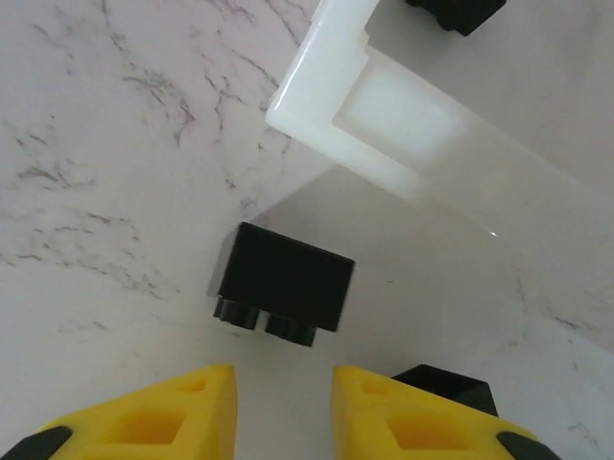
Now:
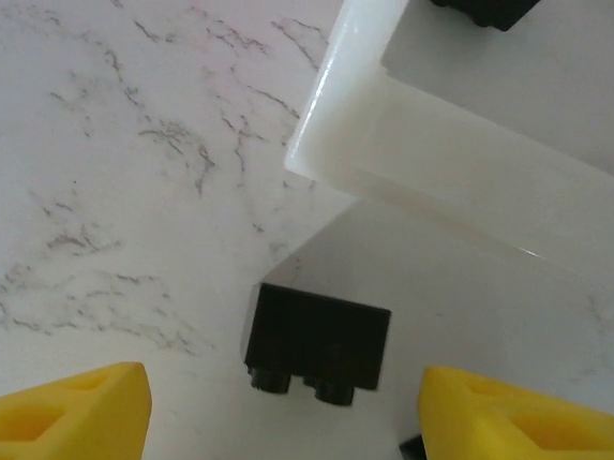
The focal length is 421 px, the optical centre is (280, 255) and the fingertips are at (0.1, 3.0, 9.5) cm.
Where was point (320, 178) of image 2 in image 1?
[299, 134]
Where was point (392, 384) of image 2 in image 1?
[346, 333]
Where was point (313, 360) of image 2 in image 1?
[281, 298]
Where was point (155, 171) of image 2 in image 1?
[136, 117]
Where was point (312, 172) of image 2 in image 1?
[292, 126]
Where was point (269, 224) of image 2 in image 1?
[241, 181]
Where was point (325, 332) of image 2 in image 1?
[291, 276]
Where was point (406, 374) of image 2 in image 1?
[359, 327]
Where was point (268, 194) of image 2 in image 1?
[243, 153]
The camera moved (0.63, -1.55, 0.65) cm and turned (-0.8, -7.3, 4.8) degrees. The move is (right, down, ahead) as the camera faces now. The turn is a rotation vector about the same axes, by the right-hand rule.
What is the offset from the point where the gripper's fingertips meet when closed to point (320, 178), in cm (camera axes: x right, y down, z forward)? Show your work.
Match in image 1: (299, 134)
Lens distortion: small
Without the rotation = (299, 134) rotated by (0.8, 7.3, -4.8) degrees = (343, 123)
Shift in y = 123 - 178 = -55 px
Pixels from centre = 123 - 255 = -132 px
Depth = (focal length * move down - pixels from centre * move ahead) / shift = (421 * (-1.55) - (-132) * 0.65) / (-55) = (-652.55 - (-85.8)) / (-55) = -566.75 / (-55) = 10.3 cm
Right of the camera = (x - centre x) * depth / focal length = (320 - 280) * 10.3 / 421 = 1.0 cm
Down from the camera = (y - centre y) * depth / focal length = (178 - 255) * 10.3 / 421 = -1.9 cm
From the fingertips = (right, down, depth) - fingertips = (1.0, -1.9, 10.3) - (0.1, 3.0, 9.5) = (0.9, -4.9, 0.8) cm
Between the fingers? no
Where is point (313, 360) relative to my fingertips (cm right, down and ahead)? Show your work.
Match in image 1: (281, 298)
Lens distortion: small
Without the rotation = (281, 298) rotated by (0.8, 7.3, -4.8) degrees = (338, 290)
Shift in y = 290 - 360 = -70 px
Pixels from centre = 290 - 255 = 35 px
Depth = (focal length * move down - pixels from centre * move ahead) / shift = (421 * (-1.55) - 35 * 0.65) / (-70) = (-652.55 - 22.75) / (-70) = -675.3 / (-70) = 9.6 cm
Right of the camera = (x - centre x) * depth / focal length = (313 - 280) * 9.6 / 421 = 0.8 cm
Down from the camera = (y - centre y) * depth / focal length = (360 - 255) * 9.6 / 421 = 2.4 cm
From the fingertips = (right, down, depth) - fingertips = (0.8, 2.4, 9.6) - (0.1, 3.0, 9.5) = (0.7, -0.6, 0.1) cm
Between the fingers? yes
